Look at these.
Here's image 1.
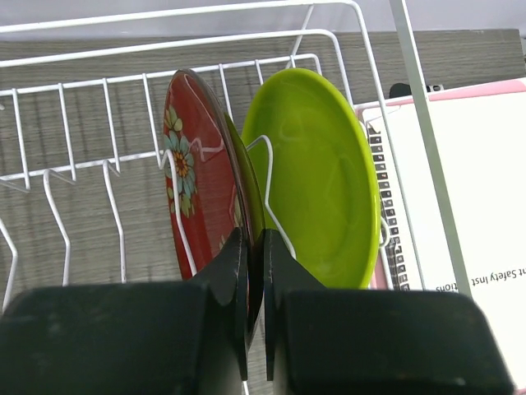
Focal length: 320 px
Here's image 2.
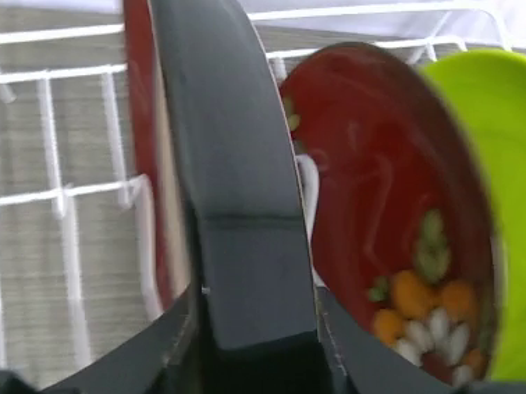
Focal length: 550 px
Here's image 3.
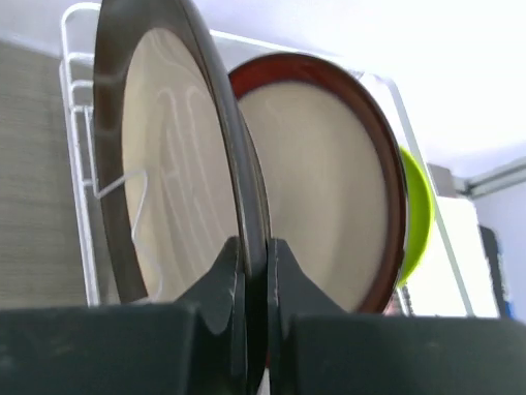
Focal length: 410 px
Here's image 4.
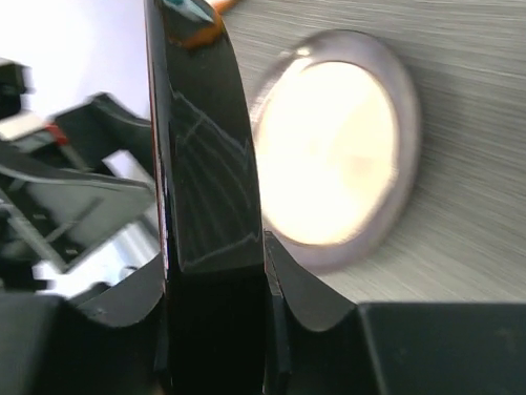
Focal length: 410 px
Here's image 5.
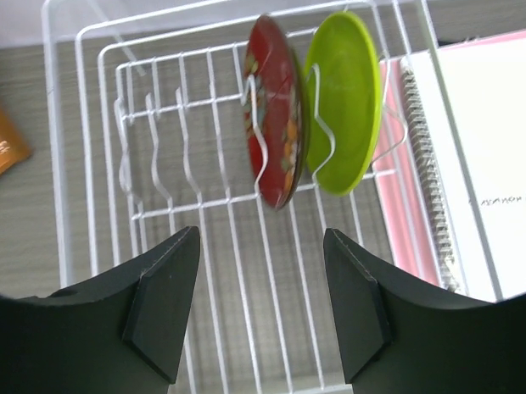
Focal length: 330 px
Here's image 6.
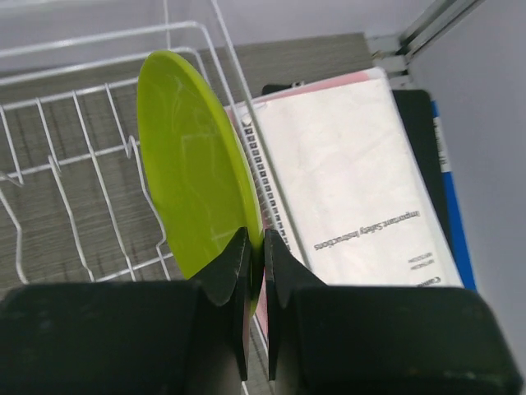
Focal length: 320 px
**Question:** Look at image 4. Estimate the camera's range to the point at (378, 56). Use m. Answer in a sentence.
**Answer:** From the lens, the point at (378, 56) is about 0.339 metres away.

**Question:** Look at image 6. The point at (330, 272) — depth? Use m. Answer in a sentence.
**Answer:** The distance between the lens and the point at (330, 272) is 0.328 metres.

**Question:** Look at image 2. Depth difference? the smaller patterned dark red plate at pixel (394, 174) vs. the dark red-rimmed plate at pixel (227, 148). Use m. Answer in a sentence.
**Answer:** The depth of the smaller patterned dark red plate at pixel (394, 174) minus the depth of the dark red-rimmed plate at pixel (227, 148) comes out to 0.081 metres.

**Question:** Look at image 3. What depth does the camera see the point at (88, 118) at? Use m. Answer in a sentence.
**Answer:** The camera is separated from the point at (88, 118) by 0.325 metres.

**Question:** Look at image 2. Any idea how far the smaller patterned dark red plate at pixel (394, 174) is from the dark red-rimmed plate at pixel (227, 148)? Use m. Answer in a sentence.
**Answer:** The distance separating the smaller patterned dark red plate at pixel (394, 174) and the dark red-rimmed plate at pixel (227, 148) is roughly 0.095 metres.

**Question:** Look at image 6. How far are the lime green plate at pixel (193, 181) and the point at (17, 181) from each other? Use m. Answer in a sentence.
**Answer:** As the crow flies, the lime green plate at pixel (193, 181) to the point at (17, 181) is 0.208 metres.

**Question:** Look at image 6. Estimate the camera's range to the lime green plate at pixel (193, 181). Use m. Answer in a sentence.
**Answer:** The camera is separated from the lime green plate at pixel (193, 181) by 0.189 metres.

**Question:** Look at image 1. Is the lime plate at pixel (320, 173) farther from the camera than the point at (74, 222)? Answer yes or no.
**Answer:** No

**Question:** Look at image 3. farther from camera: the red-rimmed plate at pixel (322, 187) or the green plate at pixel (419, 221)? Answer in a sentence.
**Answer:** Of the red-rimmed plate at pixel (322, 187) and the green plate at pixel (419, 221), the one sitting further away is the green plate.

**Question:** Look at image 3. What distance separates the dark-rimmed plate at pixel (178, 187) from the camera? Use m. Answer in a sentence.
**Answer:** The dark-rimmed plate at pixel (178, 187) lies at roughly 0.210 metres from the camera.

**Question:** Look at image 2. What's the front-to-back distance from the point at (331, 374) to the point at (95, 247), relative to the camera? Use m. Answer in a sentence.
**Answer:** From the viewpoint, the point at (95, 247) is farther than the point at (331, 374) by approximately 0.190 metres.

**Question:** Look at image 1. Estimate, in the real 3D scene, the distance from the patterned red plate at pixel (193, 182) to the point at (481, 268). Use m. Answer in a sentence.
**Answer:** From the patterned red plate at pixel (193, 182) to the point at (481, 268) it is 0.258 metres.

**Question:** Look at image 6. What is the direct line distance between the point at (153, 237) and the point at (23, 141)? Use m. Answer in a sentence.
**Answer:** The segment joining the point at (153, 237) and the point at (23, 141) has a length of 0.147 metres.

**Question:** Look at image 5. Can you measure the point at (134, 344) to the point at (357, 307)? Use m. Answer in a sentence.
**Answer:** From the point at (134, 344) to the point at (357, 307) it is 0.060 metres.

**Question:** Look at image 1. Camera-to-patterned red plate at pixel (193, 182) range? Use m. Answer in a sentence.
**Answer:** The camera depth at the patterned red plate at pixel (193, 182) is 0.194 metres.

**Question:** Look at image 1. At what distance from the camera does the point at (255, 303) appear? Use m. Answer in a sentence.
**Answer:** The point at (255, 303) appears at a camera distance of 0.113 metres.

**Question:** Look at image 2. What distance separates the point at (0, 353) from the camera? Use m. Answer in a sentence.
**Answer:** The point at (0, 353) lies at roughly 0.258 metres from the camera.

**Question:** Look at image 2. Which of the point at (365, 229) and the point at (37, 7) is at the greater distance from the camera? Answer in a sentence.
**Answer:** Of the point at (365, 229) and the point at (37, 7), the more remote from the camera is the point at (37, 7).

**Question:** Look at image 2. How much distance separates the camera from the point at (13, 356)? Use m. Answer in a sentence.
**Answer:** The point at (13, 356) appears at a camera distance of 0.259 metres.

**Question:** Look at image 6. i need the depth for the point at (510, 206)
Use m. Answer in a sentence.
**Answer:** The distance between the lens and the point at (510, 206) is 0.371 metres.

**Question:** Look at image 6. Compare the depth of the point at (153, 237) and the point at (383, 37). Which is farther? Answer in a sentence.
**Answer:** When the point at (153, 237) and the point at (383, 37) are compared by camera distance, the farther is the point at (383, 37).

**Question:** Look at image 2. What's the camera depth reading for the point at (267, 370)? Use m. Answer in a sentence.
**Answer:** The estimated depth of the point at (267, 370) from the camera is 0.089 metres.

